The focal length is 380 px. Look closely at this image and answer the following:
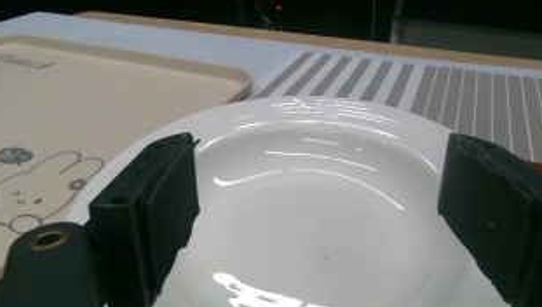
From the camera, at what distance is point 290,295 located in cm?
17.3

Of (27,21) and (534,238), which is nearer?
(534,238)

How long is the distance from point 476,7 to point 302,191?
5.100ft

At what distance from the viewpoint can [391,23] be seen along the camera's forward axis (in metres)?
1.63

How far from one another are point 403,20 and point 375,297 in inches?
64.97

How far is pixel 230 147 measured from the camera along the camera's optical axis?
237 mm

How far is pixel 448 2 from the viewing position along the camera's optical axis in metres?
1.47

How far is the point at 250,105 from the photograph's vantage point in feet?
0.84

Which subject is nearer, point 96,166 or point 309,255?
point 309,255

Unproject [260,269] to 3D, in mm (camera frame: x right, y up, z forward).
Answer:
(-5, -56, 186)

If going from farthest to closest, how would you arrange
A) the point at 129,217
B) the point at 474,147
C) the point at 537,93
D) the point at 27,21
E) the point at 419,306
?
1. the point at 27,21
2. the point at 537,93
3. the point at 419,306
4. the point at 474,147
5. the point at 129,217

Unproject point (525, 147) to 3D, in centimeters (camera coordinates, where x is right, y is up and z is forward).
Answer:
(18.5, 0.4, 26.6)

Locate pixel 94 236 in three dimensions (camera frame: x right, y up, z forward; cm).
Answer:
(-3.1, -1.5, 6.9)

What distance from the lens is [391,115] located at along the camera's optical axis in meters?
0.24

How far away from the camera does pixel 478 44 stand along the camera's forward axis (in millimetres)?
1484

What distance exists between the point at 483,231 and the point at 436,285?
9.2 cm

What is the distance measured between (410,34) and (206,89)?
58.43 inches

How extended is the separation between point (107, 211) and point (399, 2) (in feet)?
5.67

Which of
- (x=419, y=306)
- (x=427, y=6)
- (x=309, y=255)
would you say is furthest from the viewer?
(x=427, y=6)

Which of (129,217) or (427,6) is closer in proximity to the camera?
(129,217)

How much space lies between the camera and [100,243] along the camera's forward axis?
2.73 inches

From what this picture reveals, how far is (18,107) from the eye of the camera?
1.138 feet

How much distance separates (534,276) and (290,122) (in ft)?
0.62
